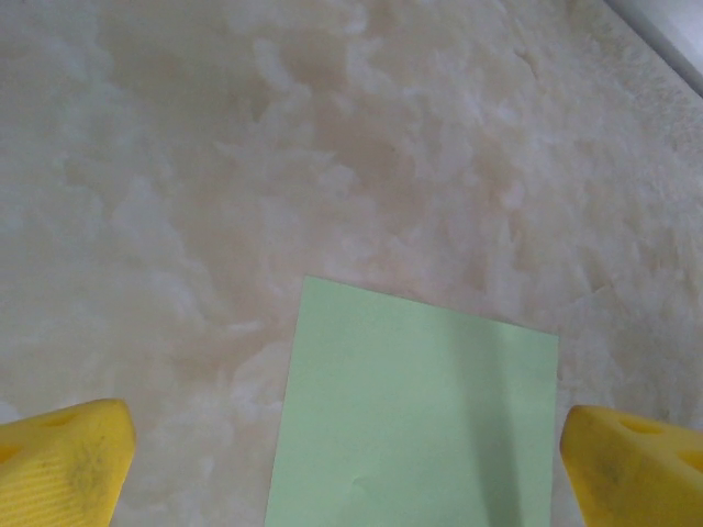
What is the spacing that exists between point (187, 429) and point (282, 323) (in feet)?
0.186

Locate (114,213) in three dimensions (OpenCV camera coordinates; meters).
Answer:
(-0.086, -0.020, 0.161)

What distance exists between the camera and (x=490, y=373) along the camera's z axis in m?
0.257

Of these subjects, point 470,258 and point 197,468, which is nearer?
point 197,468

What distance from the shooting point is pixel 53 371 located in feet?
0.481

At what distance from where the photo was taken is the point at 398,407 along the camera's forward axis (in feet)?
0.720

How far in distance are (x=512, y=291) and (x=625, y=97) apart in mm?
243

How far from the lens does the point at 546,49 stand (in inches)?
12.68

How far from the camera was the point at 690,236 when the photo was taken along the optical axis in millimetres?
421

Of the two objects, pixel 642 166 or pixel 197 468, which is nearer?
pixel 197 468

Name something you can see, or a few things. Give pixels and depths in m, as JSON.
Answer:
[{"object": "paper", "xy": [417, 418], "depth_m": 0.225}]

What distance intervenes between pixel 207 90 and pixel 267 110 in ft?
0.091

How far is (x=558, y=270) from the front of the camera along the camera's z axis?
11.90 inches

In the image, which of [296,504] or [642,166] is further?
[642,166]

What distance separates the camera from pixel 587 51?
13.90 inches

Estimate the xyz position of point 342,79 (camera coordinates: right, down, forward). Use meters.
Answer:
(-0.001, -0.097, 0.222)

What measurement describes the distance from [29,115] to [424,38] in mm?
208

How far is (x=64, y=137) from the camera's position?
0.510 ft
